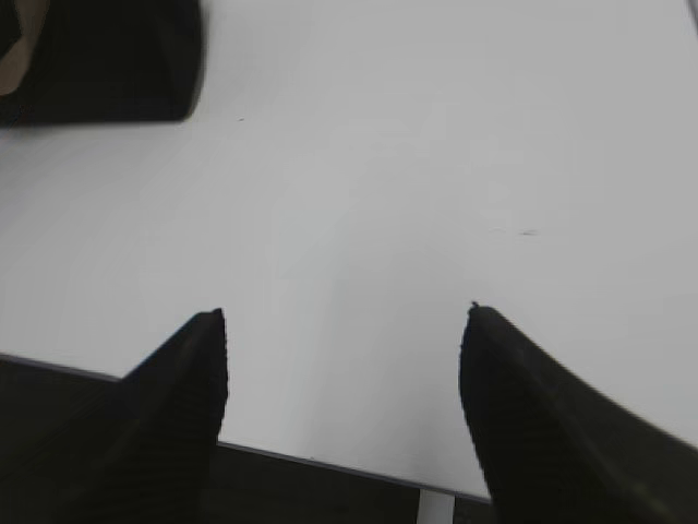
range to the bag at pixel x=98, y=55 from gripper tips (centimeters): 36.5
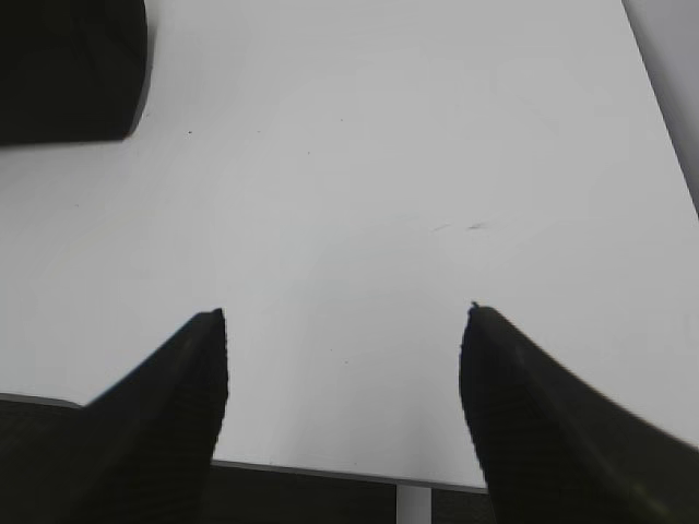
range to the bag at pixel x=70, y=68 from gripper tips (centimeters): 36.7
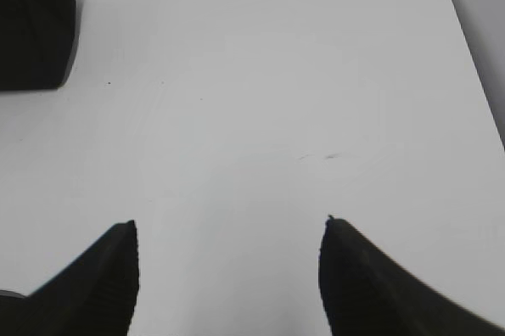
range to the bag at pixel x=13, y=31 from gripper tips (centimeters): 36.7
